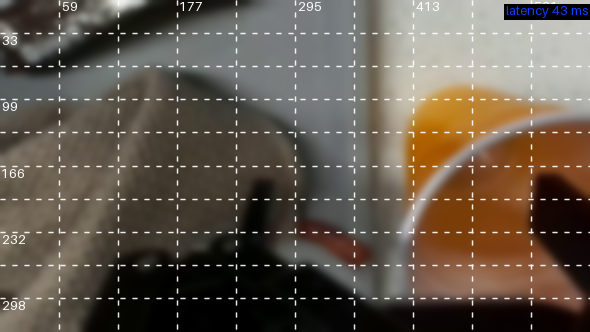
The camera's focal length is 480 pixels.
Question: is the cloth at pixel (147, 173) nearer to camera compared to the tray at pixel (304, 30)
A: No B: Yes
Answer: B

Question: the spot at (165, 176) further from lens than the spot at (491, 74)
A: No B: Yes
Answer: A

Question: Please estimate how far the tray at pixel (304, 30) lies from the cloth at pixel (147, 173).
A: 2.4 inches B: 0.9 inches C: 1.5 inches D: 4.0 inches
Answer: D

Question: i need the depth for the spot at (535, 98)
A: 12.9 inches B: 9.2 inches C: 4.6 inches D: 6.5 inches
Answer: B

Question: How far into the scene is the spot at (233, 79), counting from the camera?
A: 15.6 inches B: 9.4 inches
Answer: B

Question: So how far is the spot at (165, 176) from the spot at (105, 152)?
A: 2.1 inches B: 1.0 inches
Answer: B

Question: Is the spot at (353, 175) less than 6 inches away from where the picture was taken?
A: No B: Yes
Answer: A

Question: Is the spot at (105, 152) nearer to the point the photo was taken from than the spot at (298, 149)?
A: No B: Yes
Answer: B

